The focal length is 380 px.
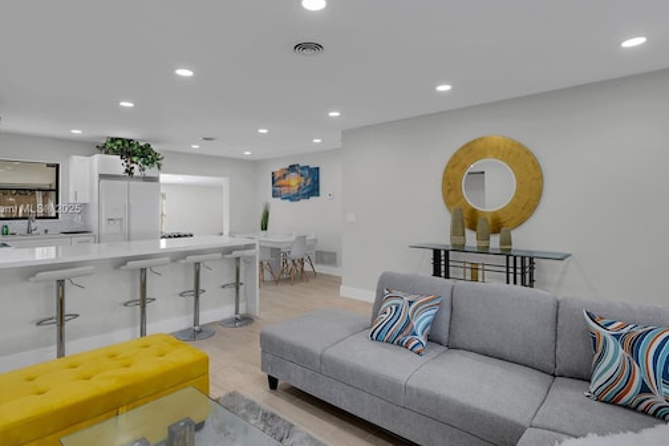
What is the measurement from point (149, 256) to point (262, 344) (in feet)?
5.83

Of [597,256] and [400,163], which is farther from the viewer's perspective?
[400,163]

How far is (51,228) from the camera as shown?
5.88 metres

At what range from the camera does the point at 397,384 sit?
2021 millimetres

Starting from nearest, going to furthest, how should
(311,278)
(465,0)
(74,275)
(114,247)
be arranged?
(465,0) → (74,275) → (114,247) → (311,278)

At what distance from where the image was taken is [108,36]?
7.95ft

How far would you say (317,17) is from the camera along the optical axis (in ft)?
7.16

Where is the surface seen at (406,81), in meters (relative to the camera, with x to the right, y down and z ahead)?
(0.65, -1.27, 3.32)

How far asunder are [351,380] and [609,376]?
1.27 metres

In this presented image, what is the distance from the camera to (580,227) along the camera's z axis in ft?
11.7

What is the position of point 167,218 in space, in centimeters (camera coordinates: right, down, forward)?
(-418, -13, 947)

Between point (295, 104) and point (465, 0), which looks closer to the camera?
point (465, 0)

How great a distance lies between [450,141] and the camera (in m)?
4.40

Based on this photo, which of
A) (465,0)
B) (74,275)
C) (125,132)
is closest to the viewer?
(465,0)

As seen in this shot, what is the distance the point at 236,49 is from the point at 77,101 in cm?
239

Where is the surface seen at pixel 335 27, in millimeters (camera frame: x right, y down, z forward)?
(5, -1220, 2292)

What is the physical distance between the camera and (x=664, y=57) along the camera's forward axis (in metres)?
2.84

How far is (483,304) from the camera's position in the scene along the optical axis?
2362 mm

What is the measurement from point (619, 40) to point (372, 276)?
11.9ft

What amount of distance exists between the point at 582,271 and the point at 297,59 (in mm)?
3226

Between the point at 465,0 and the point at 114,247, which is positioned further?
the point at 114,247

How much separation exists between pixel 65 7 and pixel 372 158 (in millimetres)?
3691

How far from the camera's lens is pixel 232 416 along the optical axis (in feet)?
5.86
